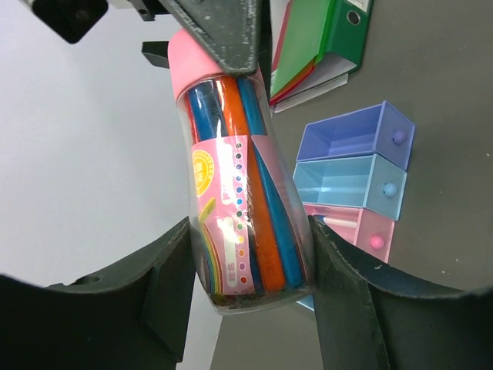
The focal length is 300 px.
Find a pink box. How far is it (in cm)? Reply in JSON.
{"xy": [368, 230], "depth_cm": 39.6}
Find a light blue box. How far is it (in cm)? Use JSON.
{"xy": [370, 183], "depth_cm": 39.2}
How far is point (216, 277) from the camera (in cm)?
11.3
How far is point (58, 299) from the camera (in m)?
0.045
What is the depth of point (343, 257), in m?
0.092
